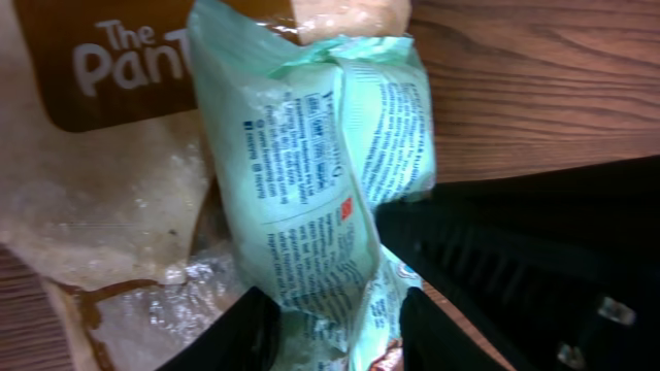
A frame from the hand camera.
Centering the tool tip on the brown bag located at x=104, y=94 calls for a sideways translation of 7.2 cm to the left.
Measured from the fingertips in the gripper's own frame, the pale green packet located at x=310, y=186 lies 0.5 cm to the left, 3.2 cm up and 1.2 cm forward.
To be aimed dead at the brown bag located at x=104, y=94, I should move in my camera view up.
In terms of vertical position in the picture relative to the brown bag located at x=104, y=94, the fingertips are further down.
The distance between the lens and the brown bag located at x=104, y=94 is 10.7 cm.
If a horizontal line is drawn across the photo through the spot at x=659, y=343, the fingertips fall above it.
